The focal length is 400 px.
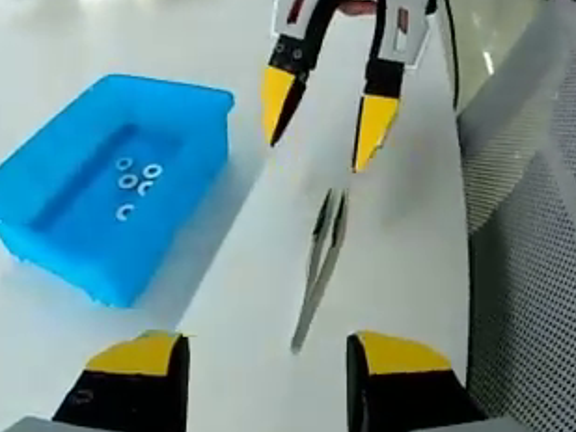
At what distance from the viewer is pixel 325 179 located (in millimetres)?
289

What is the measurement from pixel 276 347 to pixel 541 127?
266 mm

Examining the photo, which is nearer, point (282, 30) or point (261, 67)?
point (282, 30)

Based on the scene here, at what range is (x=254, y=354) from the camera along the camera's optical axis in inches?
7.82

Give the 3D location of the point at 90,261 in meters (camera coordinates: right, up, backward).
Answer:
(-0.092, -0.024, -0.168)

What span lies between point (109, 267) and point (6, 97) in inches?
13.41

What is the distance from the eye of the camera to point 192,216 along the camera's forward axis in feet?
0.849

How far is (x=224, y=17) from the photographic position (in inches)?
20.01

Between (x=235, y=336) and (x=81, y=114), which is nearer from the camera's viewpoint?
(x=235, y=336)

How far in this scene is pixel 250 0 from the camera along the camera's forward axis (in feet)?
1.845

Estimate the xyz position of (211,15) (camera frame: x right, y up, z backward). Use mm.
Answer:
(-111, 291, -511)

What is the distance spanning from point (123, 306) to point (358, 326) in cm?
13.1

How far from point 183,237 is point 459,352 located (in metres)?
0.183

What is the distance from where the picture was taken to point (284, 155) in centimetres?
30.6

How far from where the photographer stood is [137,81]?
10.99 inches

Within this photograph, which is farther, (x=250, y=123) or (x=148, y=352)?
(x=250, y=123)

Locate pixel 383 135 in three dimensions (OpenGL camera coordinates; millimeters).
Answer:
(56, 46, -221)

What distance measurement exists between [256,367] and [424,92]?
0.324 m

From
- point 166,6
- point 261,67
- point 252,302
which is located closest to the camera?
point 252,302

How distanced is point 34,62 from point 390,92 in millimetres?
467

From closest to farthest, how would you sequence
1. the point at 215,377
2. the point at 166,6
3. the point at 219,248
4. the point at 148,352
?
the point at 148,352 → the point at 215,377 → the point at 219,248 → the point at 166,6

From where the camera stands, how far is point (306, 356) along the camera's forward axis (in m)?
0.199

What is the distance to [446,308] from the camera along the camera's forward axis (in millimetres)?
218
